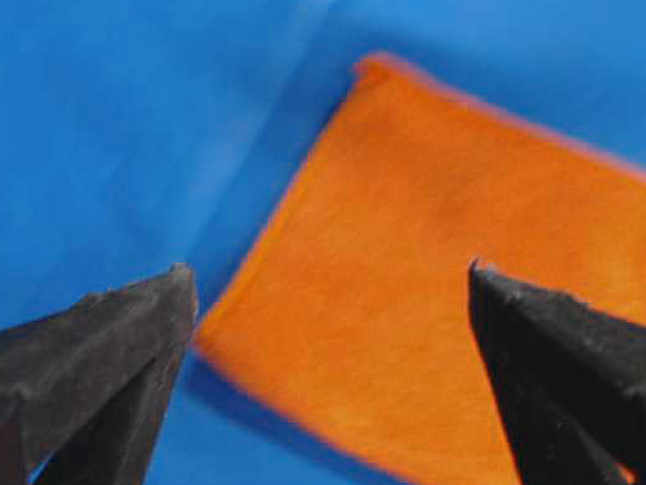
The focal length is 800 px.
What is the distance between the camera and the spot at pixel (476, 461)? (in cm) Looks like 25.0 centimetres.
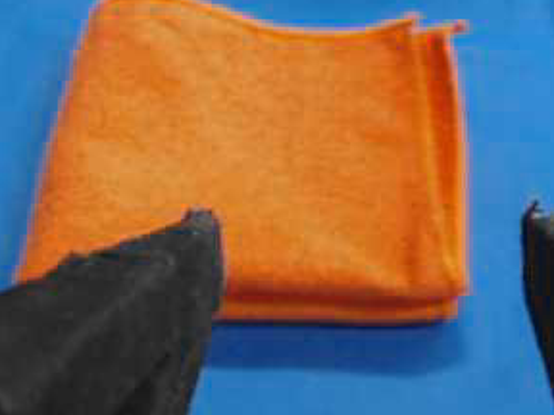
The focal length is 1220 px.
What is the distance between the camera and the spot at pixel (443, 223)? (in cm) Looks like 41.8 centimetres.
